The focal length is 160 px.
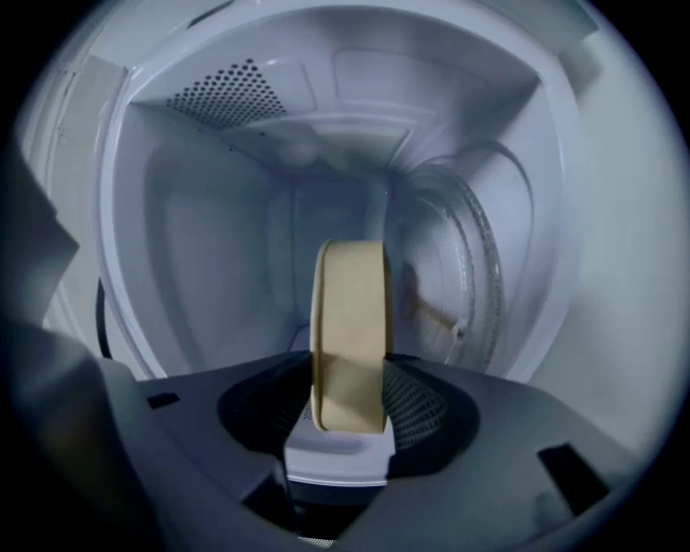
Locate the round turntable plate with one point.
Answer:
[486,280]

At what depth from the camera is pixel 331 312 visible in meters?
0.10

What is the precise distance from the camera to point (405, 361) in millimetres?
82

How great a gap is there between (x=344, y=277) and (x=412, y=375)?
0.224 feet

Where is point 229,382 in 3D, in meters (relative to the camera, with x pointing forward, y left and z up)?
(0.049, 0.046, -0.043)

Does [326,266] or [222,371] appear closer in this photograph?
[222,371]

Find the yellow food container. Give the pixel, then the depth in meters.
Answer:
(349, 335), 0.099 meters

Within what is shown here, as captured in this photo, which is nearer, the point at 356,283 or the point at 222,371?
the point at 222,371

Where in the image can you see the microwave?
[205,248]

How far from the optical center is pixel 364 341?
9.8 cm

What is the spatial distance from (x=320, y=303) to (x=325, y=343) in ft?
0.08

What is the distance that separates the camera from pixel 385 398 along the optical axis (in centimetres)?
9.0

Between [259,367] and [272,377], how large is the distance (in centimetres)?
1.0

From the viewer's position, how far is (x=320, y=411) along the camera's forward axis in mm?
95

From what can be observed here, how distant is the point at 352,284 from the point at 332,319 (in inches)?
1.02

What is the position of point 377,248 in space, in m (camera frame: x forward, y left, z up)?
(0.109, -0.022, 0.017)

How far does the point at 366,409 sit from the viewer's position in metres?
0.09

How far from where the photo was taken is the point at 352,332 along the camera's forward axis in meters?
0.10

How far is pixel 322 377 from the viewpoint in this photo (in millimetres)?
96
